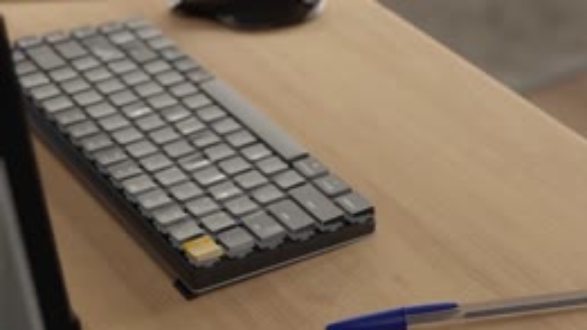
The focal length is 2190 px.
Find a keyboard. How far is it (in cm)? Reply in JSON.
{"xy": [181, 153], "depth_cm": 99.9}
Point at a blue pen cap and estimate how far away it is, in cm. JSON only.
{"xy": [383, 322], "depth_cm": 92.3}
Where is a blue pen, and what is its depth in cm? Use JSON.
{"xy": [498, 310], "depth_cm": 93.3}
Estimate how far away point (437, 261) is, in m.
0.966
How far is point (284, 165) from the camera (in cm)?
99.7
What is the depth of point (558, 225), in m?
0.989
